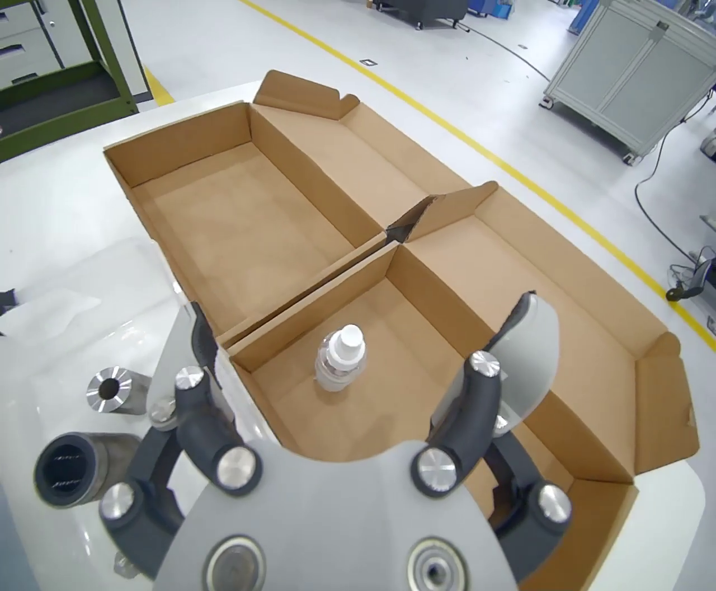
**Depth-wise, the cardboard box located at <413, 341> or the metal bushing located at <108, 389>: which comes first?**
the metal bushing

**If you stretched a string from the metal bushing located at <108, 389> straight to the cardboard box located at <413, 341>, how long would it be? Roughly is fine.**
about 300mm

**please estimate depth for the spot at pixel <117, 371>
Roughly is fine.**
about 224mm

